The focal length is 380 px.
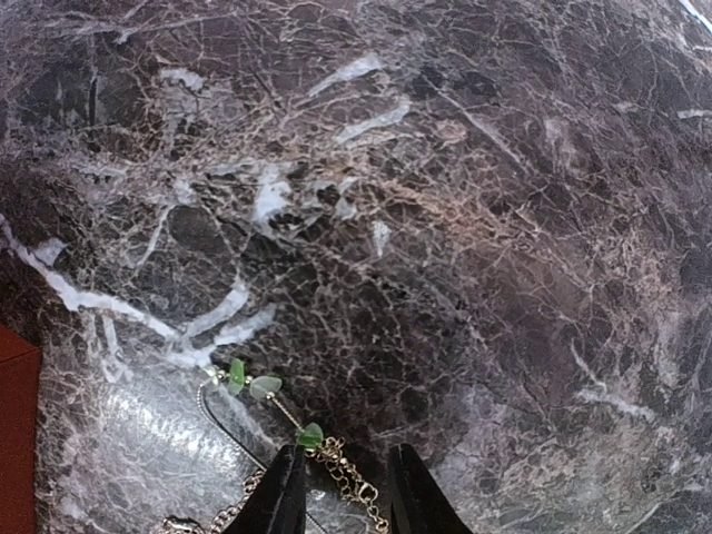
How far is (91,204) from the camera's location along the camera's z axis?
3.77 inches

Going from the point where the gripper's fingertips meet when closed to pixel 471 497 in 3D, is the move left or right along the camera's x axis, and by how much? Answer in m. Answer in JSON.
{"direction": "right", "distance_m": 0.040}

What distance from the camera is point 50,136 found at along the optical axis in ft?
0.31

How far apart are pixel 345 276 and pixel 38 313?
0.10m

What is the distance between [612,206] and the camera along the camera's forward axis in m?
0.10

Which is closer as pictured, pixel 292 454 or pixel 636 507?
pixel 292 454

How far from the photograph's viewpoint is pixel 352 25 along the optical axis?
0.321ft

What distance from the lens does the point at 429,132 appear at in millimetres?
100

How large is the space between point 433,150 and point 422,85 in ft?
0.07

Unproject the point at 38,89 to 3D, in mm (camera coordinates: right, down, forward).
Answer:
(-108, -63, 93)

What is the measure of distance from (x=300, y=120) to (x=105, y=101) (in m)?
0.06

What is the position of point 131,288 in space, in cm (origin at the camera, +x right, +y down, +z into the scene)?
(-6.1, 0.6, 9.7)

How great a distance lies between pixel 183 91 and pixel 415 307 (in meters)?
0.09

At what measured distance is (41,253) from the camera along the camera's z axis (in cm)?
9.5

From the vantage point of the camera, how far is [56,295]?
9.6 centimetres

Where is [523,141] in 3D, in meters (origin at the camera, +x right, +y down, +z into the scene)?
(0.053, -0.038, 0.101)

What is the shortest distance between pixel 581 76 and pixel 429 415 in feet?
0.40

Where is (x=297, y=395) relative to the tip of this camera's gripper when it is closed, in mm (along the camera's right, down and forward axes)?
(-14, -17, 7)

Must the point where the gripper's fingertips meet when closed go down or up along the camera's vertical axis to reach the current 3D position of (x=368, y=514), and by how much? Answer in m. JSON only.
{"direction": "down", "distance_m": 0.025}

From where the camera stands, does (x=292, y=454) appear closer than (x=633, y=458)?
Yes

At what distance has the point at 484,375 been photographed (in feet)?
0.34

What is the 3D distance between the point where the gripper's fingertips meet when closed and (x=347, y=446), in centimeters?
0.8

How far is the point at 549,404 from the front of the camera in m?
0.10

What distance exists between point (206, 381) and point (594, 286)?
120 mm
